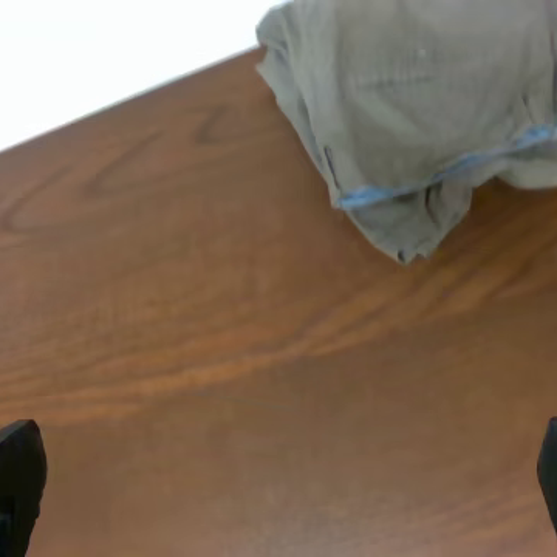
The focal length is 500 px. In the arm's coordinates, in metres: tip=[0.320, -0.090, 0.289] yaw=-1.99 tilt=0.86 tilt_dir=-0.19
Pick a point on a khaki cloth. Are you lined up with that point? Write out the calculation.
Khaki cloth: at (443, 93)
Where the gripper would land, going straight down: (400, 482)
Error right in the picture ≈ 0.065 m
Error up in the picture ≈ 0.315 m
Picture right, in the arm's axes = (cos(yaw), sin(yaw)) = (cos(-1.99), sin(-1.99)) = (-0.407, -0.913)
Picture up, in the arm's axes = (-sin(yaw), cos(yaw)) = (0.913, -0.407)
Move = error right * picture right + error up * picture up = 0.065 * (-0.407, -0.913) + 0.315 * (0.913, -0.407) = (0.261, -0.188) m
Target = tip + move = (0.320, -0.090) + (0.261, -0.188) = (0.581, -0.278) m
Distance to move = sqrt(0.261^2 + (-0.188)^2) = 0.322 m
Lined up (within 0.02 m)? 0.322 >= 0.02, so no
